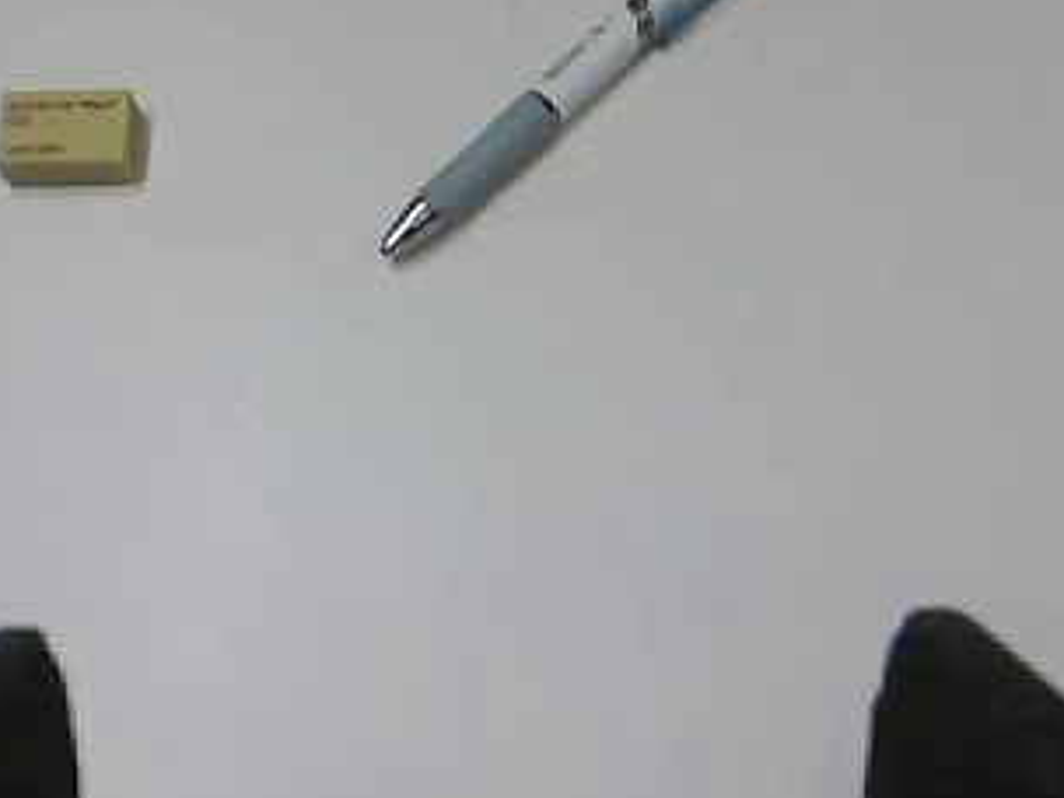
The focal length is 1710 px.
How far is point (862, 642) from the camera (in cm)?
35.9
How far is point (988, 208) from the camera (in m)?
0.398
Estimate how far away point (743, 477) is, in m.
0.376
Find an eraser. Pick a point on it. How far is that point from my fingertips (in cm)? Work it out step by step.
Where the fingertips would meet: pixel (477, 756), depth ~ 12.1 cm
Eraser: pixel (54, 134), depth ~ 41.1 cm
Forward = object depth - fingertip depth = 41.1 - 12.1 = 29.0 cm
Right of the fingertips ~ -10.4 cm
Down from the fingertips ~ -8.8 cm
Total distance = sqrt(forward**2 + right**2 + down**2) = sqrt(29.0**2 + (-10.4)**2 + (-8.8)**2) = 32.0 cm
